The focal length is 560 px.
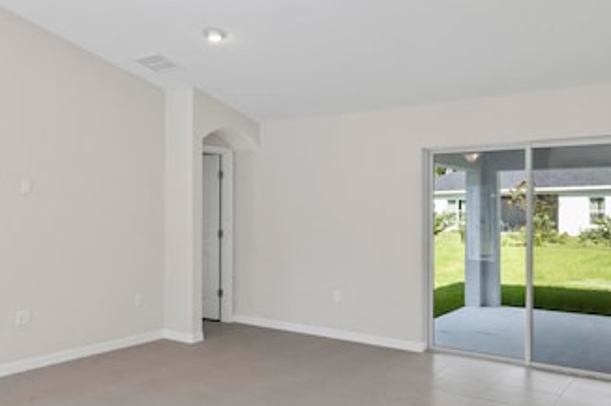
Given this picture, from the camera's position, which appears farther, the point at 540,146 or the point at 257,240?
the point at 257,240

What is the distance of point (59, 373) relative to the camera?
4772 millimetres

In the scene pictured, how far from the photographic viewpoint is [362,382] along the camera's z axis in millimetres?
4860

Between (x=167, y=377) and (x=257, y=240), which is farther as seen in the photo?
(x=257, y=240)

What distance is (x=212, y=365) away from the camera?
5204 millimetres

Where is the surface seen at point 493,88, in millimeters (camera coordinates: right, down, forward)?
(1696, -1057, 5421)

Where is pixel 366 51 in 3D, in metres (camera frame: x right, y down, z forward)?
(0.50, -1.31, 4.91)

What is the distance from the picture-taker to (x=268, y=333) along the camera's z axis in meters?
6.61

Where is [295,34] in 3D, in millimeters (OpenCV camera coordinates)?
(-107, -1419, 4725)

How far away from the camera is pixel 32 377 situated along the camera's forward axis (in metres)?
4.64

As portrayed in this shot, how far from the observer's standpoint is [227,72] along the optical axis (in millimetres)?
5563

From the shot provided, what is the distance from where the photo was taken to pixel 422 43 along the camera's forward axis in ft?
15.4

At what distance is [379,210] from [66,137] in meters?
3.32

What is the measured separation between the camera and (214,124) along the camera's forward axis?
6341mm

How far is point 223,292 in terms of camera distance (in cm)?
722

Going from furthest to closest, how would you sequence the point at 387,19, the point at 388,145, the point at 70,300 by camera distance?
the point at 388,145 > the point at 70,300 > the point at 387,19

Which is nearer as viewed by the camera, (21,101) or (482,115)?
(21,101)

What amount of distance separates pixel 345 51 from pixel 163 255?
9.91 feet

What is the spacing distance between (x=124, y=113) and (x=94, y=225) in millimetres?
1243

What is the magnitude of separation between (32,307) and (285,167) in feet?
10.8

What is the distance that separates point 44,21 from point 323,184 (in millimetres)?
3396

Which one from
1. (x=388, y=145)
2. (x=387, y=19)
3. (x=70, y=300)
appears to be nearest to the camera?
(x=387, y=19)

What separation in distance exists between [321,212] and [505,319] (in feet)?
7.14
